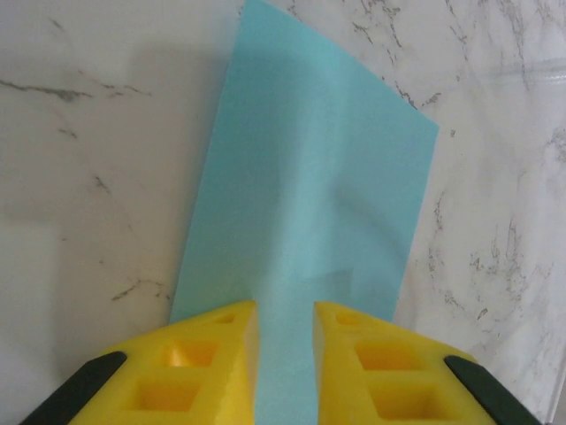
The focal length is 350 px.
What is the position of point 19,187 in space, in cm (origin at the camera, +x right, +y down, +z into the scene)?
(-4.3, -0.4, 5.7)

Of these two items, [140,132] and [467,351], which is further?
[467,351]

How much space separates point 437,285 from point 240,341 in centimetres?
12.6

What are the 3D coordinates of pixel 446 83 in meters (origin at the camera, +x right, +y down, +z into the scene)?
(0.065, -0.050, 0.136)

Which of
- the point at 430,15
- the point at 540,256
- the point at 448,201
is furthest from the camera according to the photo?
the point at 540,256

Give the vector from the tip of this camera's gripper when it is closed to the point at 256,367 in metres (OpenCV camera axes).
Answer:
(-0.008, 0.014, 0.001)

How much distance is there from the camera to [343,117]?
10.4cm

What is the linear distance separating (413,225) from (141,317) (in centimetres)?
10.8

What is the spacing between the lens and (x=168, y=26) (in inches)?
2.63

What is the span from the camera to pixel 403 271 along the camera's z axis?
0.14m

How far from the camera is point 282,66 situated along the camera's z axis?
0.280 ft

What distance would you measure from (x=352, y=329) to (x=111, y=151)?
0.06 meters

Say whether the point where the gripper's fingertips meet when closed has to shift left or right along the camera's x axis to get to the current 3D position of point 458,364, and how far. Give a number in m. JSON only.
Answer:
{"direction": "right", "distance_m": 0.030}

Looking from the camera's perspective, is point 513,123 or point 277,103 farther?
point 513,123

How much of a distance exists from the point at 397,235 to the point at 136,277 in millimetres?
98

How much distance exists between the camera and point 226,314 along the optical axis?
3.16 inches

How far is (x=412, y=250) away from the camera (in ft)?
0.47

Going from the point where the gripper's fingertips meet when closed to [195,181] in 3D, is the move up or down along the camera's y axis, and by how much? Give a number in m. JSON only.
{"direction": "up", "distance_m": 0.036}

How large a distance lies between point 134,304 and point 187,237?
0.02 metres

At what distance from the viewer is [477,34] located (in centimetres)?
14.5

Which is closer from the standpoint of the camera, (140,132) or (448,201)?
(140,132)

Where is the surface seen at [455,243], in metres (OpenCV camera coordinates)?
(0.085, 0.016, 0.169)

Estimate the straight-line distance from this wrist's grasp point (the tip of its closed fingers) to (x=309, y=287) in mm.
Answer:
16

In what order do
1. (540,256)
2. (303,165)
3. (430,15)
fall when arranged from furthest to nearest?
1. (540,256)
2. (430,15)
3. (303,165)

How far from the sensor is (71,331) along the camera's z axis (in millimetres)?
66

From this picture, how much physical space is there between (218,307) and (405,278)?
0.09 meters

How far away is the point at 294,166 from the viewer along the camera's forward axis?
94 millimetres
